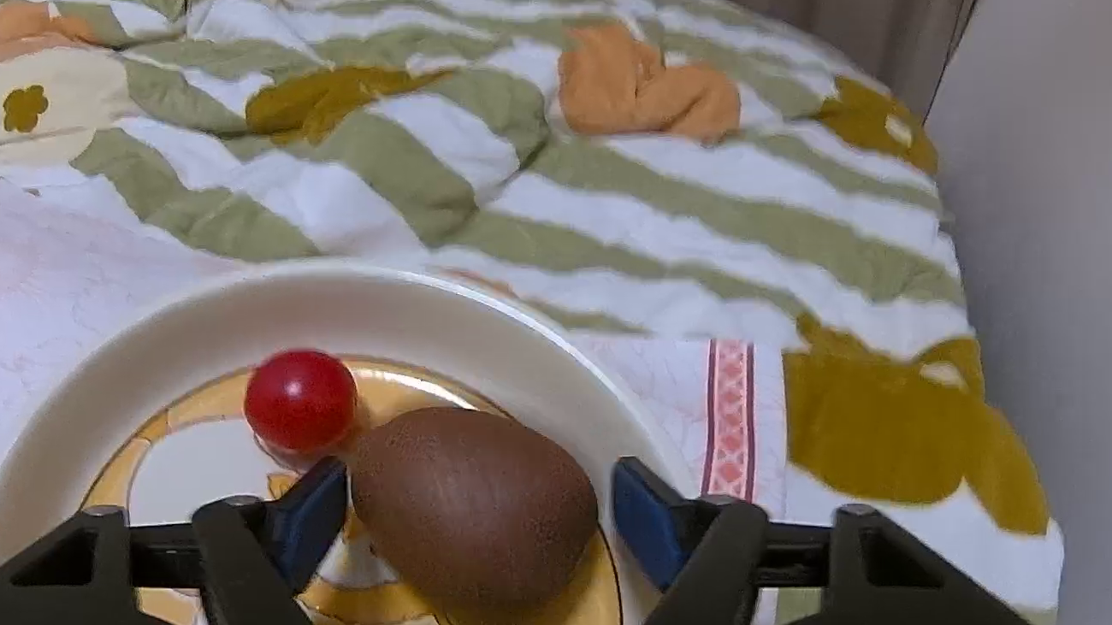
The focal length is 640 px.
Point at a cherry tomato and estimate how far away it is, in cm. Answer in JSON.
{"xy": [302, 396], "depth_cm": 17.4}
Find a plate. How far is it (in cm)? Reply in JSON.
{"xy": [145, 431], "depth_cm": 18.2}
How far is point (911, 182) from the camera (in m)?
0.61
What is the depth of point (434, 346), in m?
0.20
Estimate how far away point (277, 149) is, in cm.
55.6
